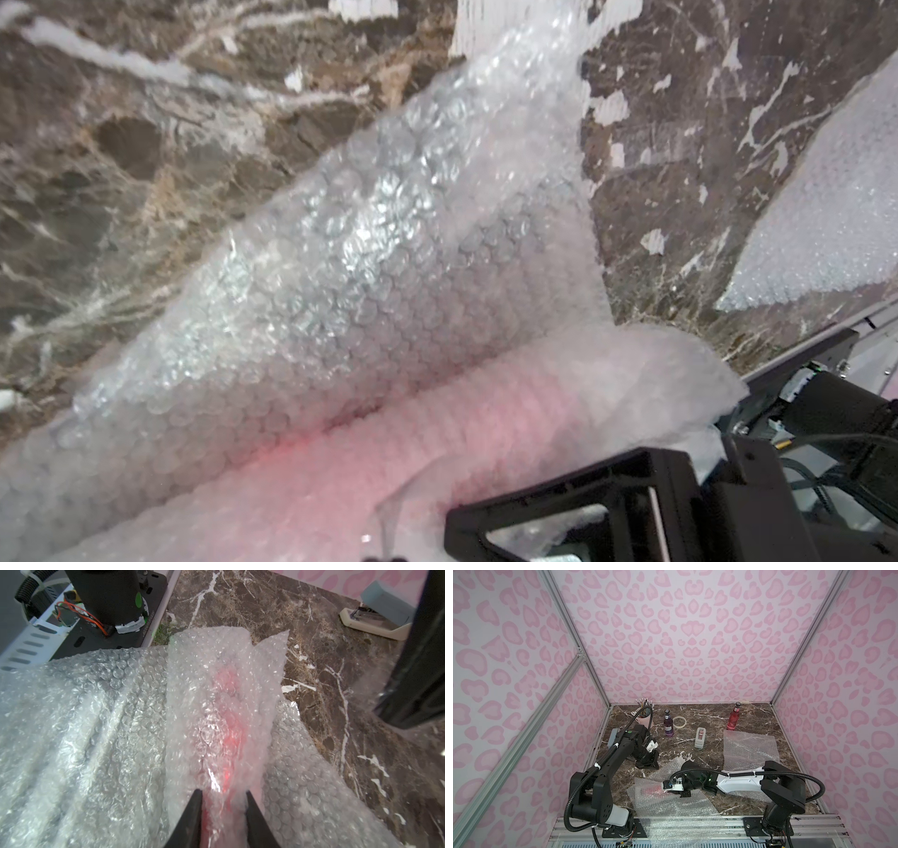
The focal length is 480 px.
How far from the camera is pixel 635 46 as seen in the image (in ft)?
0.723

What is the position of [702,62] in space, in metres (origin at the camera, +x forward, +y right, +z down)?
(0.249, 0.116, -0.095)

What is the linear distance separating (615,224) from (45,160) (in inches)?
9.42

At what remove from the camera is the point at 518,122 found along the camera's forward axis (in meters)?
0.200

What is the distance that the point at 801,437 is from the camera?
1.541 feet

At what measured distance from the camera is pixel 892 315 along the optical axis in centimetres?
59.8

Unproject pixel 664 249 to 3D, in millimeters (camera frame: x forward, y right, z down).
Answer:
(293, 119, -16)

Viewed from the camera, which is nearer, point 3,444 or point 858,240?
point 3,444

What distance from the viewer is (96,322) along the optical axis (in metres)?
0.134

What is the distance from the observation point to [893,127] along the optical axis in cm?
39.0

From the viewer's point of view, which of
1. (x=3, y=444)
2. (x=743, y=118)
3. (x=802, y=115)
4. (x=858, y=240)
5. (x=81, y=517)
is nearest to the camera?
(x=3, y=444)

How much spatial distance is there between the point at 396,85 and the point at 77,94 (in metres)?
0.094

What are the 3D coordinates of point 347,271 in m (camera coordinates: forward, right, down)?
(0.179, -0.040, -0.003)

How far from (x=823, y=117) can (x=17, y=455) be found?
1.438 feet

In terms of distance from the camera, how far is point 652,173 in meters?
0.260

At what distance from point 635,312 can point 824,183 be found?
0.564 ft

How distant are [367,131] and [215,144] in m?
0.050

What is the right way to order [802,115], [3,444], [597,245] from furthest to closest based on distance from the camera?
[802,115], [597,245], [3,444]

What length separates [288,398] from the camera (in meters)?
0.184

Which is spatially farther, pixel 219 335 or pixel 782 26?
pixel 782 26

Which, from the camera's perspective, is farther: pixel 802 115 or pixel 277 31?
pixel 802 115

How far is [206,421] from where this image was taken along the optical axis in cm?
16.7

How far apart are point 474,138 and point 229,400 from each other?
0.438 ft
